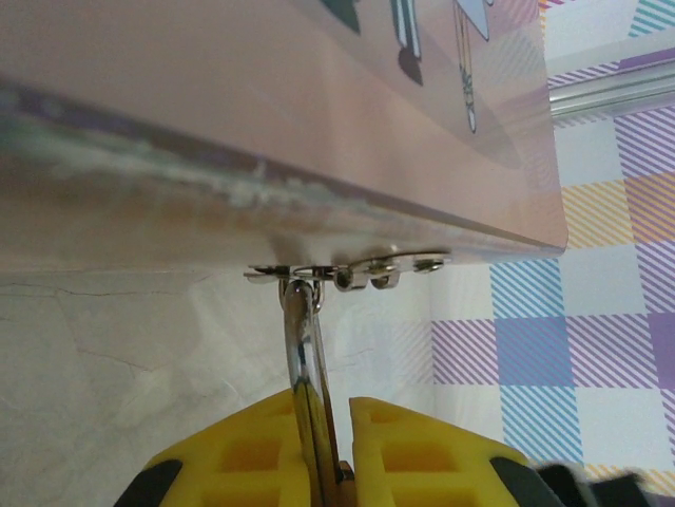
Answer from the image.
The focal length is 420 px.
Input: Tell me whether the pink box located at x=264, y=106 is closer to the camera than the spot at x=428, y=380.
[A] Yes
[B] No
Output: A
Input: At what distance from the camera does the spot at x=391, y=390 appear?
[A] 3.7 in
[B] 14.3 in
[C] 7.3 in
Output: B
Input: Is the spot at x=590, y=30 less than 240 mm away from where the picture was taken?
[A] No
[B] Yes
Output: A
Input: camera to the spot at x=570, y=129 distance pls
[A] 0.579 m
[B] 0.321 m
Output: A
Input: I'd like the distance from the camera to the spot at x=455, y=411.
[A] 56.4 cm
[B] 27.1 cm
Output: A
